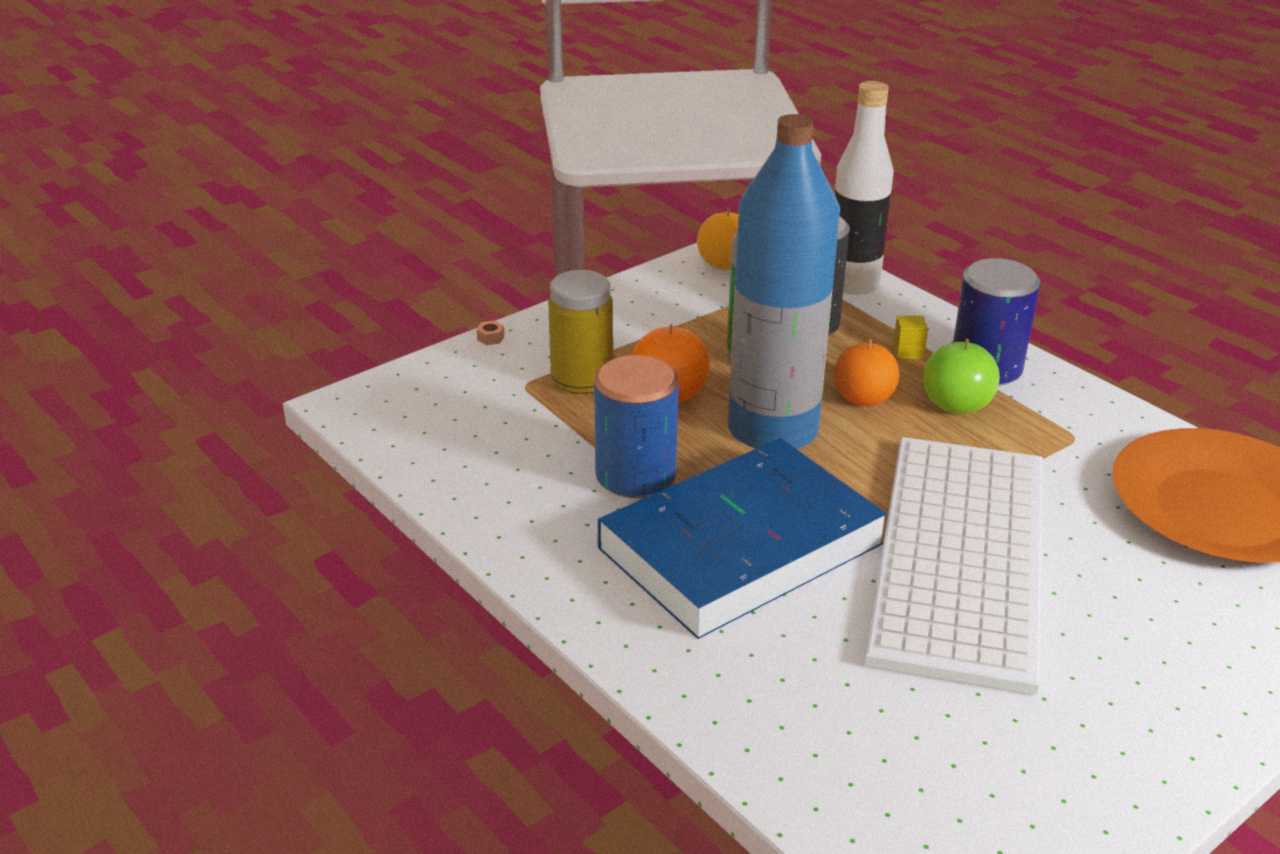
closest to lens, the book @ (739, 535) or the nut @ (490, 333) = The book
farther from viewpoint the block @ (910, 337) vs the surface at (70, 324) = The surface at (70, 324)
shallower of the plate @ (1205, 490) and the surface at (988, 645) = The surface at (988, 645)
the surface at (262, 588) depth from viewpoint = 212 cm
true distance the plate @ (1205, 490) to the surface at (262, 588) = 138 cm
